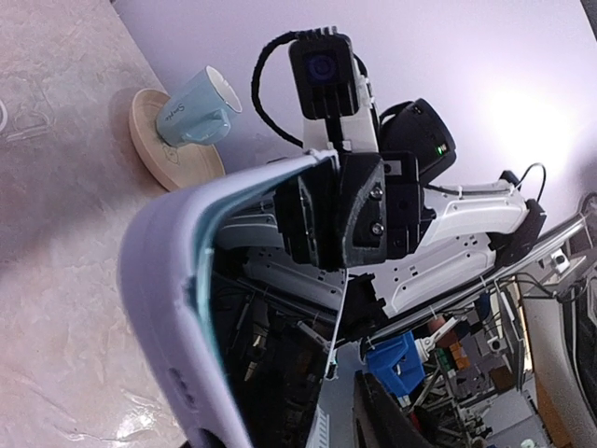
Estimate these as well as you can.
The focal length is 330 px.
In order to align with the green indicator light at (x=439, y=148), should the arm translate left or right?
The green indicator light at (x=439, y=148)? right.

would 30 cm of forward travel leave the gripper short of the green indicator light at (x=439, y=148)
(yes/no)
No

As viewed from the wrist camera, by how much is the green indicator light at (x=439, y=148) above or below the gripper's line (cm)? No need to be exact.
Around 3 cm up, I think.

